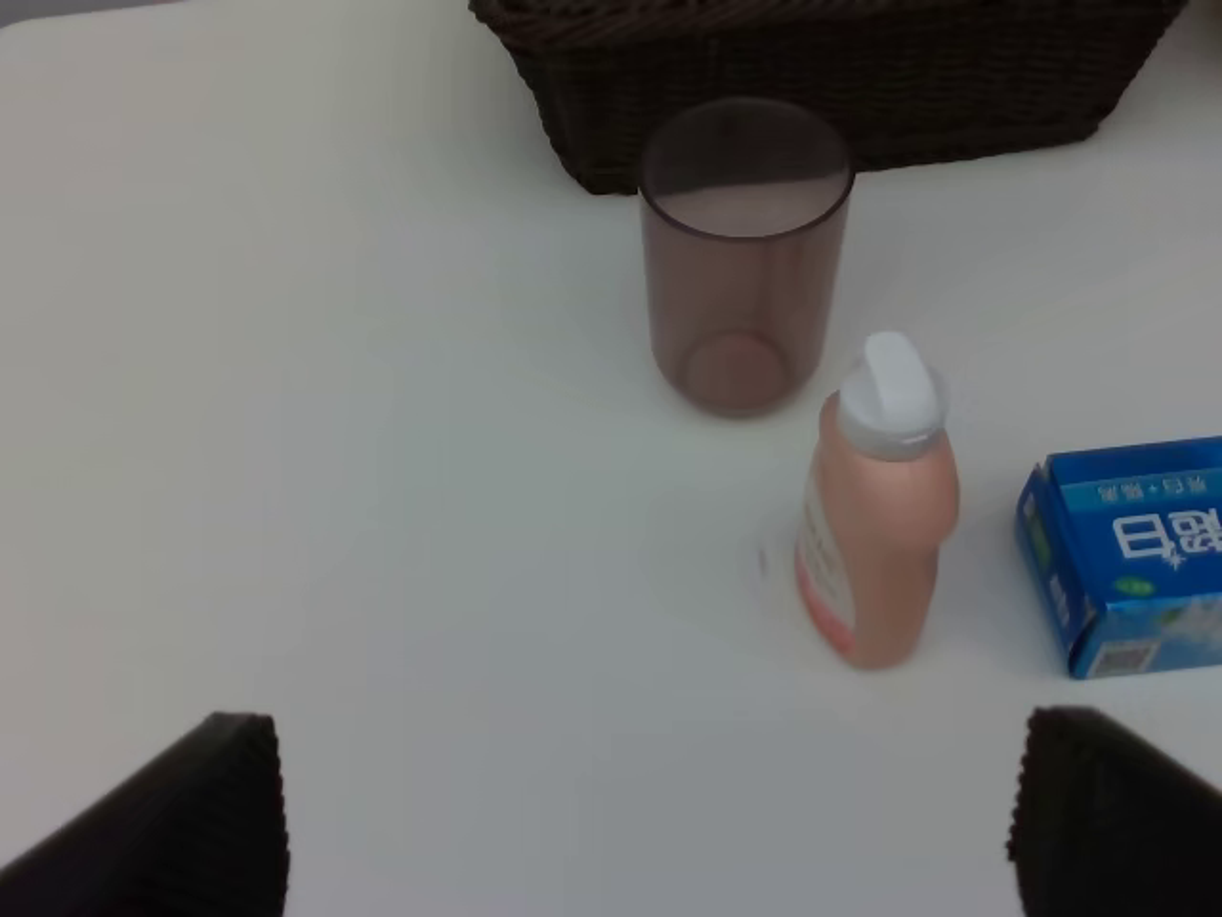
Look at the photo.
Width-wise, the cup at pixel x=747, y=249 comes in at 67 mm.
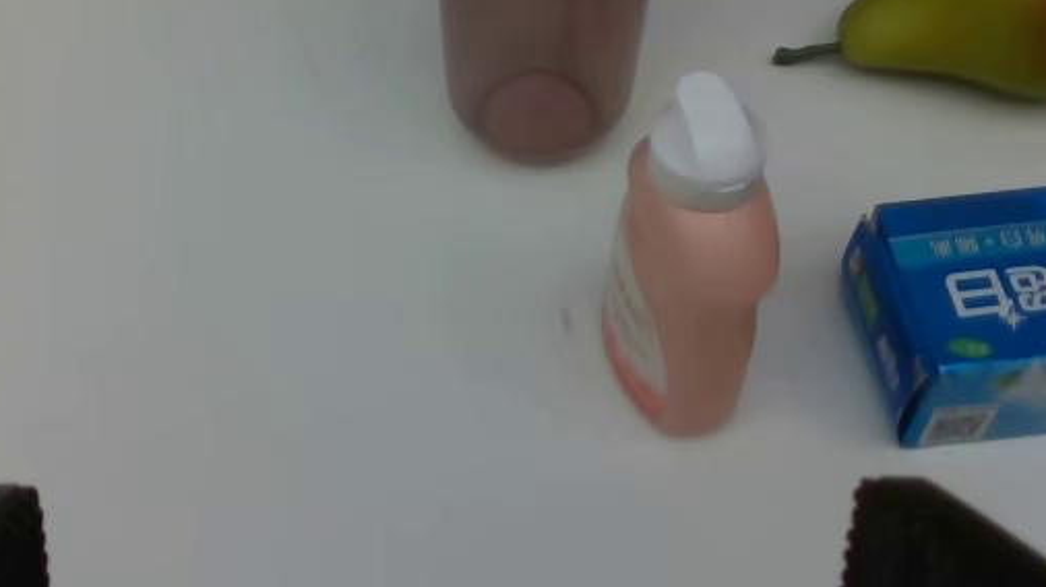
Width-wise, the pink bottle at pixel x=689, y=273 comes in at 36 mm.
